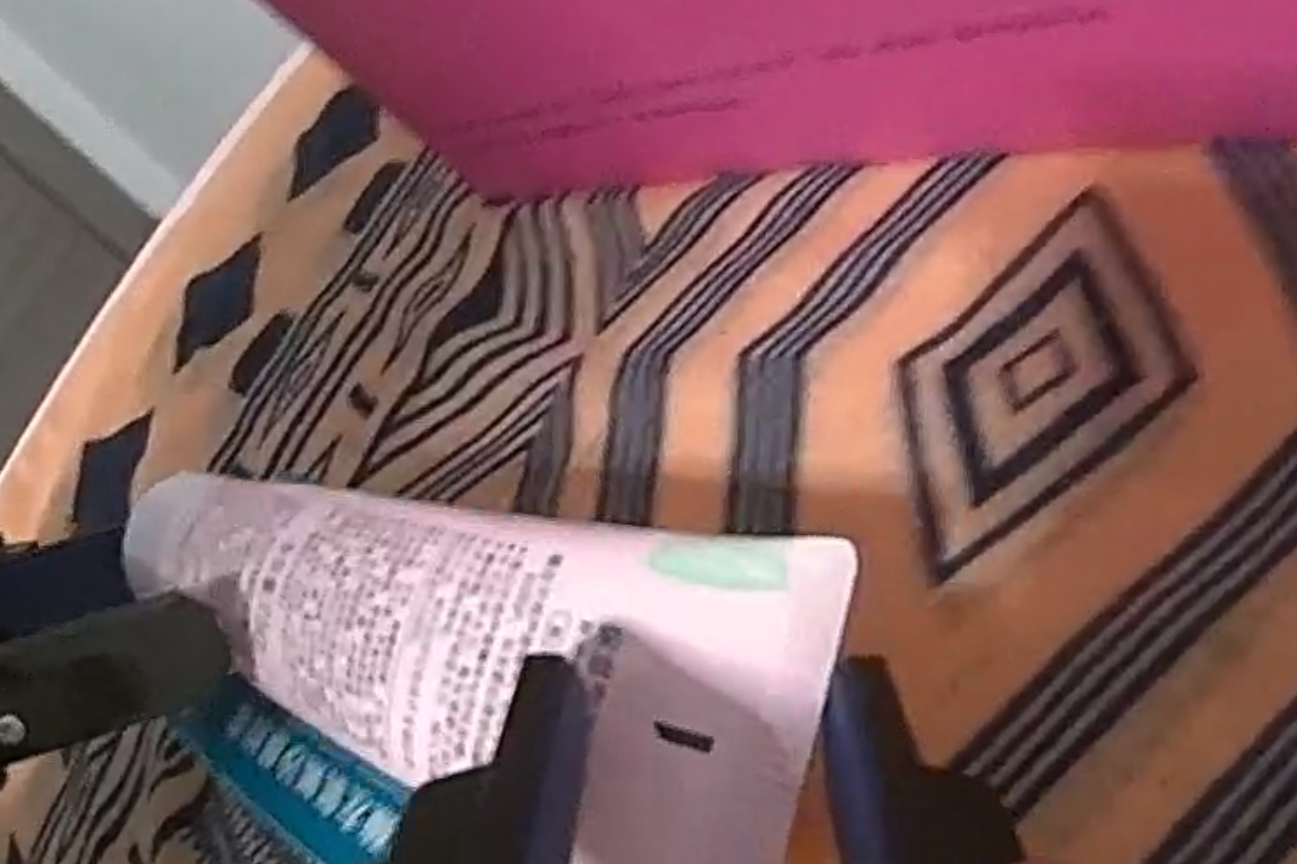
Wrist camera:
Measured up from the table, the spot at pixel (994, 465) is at 0 centimeters.
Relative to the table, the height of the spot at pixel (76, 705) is 6 centimeters.
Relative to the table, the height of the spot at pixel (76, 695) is 6 centimeters.
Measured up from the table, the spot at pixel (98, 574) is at 5 centimeters.
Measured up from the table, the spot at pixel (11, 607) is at 6 centimeters.
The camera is 13 centimeters above the table.
